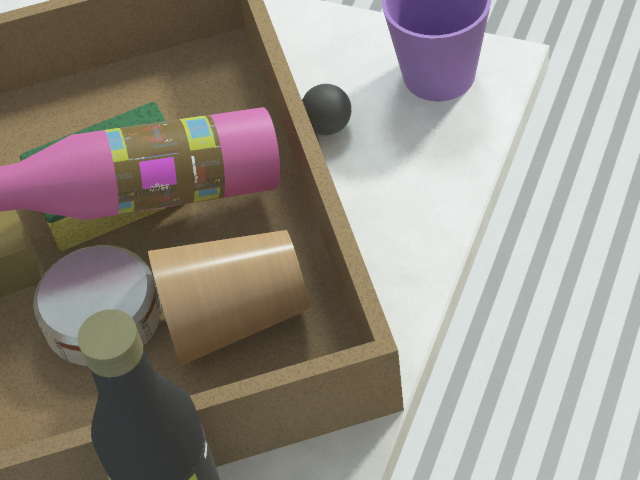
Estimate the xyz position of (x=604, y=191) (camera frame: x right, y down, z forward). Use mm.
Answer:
(456, -78, 2164)

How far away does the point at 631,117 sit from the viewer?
2.251m

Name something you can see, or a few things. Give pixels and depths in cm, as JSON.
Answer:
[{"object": "ball", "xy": [327, 108], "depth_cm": 102.0}, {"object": "can", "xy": [94, 291], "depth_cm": 93.5}]

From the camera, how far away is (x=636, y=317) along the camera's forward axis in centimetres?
201.7

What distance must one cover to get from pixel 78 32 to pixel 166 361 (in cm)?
30.2

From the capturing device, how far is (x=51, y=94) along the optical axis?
110.2 cm

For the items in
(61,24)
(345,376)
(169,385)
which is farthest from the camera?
(61,24)

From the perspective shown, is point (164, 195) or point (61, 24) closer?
point (164, 195)

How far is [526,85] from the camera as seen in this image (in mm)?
1062

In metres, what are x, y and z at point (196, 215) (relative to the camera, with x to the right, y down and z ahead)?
(-0.093, -0.018, 1.012)

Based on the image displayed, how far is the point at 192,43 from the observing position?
3.681 feet

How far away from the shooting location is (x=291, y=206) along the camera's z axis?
3.307 feet

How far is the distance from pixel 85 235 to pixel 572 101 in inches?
56.58

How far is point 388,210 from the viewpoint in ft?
3.283

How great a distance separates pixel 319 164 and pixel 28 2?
1.254ft

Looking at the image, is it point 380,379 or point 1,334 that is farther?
point 1,334

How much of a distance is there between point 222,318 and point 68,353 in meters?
0.119

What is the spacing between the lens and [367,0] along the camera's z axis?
8.136 ft
